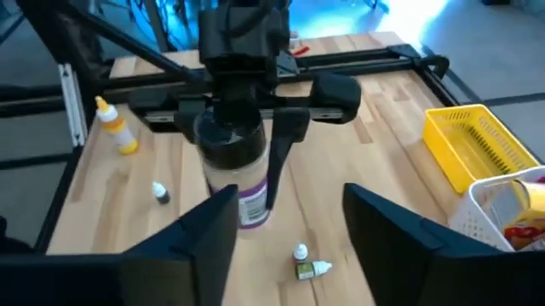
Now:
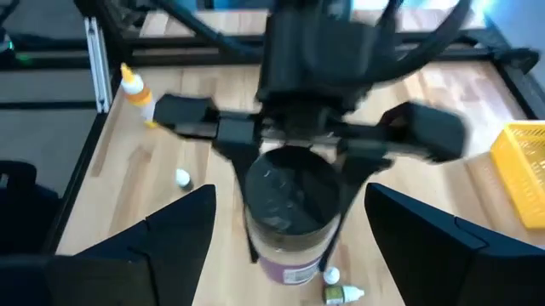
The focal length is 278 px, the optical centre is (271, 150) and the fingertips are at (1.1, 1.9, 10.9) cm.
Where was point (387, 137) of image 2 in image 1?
[310, 103]
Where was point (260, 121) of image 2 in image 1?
[210, 100]
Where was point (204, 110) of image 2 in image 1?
[166, 94]
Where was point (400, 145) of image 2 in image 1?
[318, 108]
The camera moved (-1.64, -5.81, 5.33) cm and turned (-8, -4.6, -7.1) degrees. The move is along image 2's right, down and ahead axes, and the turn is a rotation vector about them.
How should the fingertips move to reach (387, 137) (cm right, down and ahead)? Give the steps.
In image 1: (310, 103)
Lens distortion: small
Corrected for the turn = (310, 103) rotated by (8, 4.6, 7.1) degrees = (343, 68)
Shift in y = 68 - 137 = -69 px
Pixels from centre = 68 - 150 = -82 px
Depth = (focal length × move down - pixels from centre × move ahead) / shift = (278 × (-5.81) - (-82) × 5.33) / (-69) = (-1615.18 - (-437.06)) / (-69) = -1178.12 / (-69) = 17.1 cm
Right of the camera = (x - centre x) × depth / focal length = (387 - 271) × 17.1 / 278 = 7.1 cm
Down from the camera = (y - centre y) × depth / focal length = (137 - 150) × 17.1 / 278 = -0.8 cm
From the fingertips = (right, down, depth) - fingertips = (7.1, -0.8, 17.1) - (1.1, 1.9, 10.9) = (6.0, -2.7, 6.2) cm
Would closing now pinch that exact spot? no
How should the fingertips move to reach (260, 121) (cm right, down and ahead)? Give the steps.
In image 1: (210, 100)
Lens distortion: small
Corrected for the turn = (210, 100) rotated by (8, 4.6, 7.1) degrees = (240, 54)
Shift in y = 54 - 121 = -67 px
Pixels from centre = 54 - 150 = -96 px
Depth = (focal length × move down - pixels from centre × move ahead) / shift = (278 × (-5.81) - (-96) × 5.33) / (-67) = (-1615.18 - (-511.68)) / (-67) = -1103.5 / (-67) = 16.5 cm
Right of the camera = (x - centre x) × depth / focal length = (260 - 271) × 16.5 / 278 = -0.7 cm
Down from the camera = (y - centre y) × depth / focal length = (121 - 150) × 16.5 / 278 = -1.7 cm
From the fingertips = (right, down, depth) - fingertips = (-0.7, -1.7, 16.5) - (1.1, 1.9, 10.9) = (-1.8, -3.6, 5.6) cm
Would closing now pinch that exact spot? no
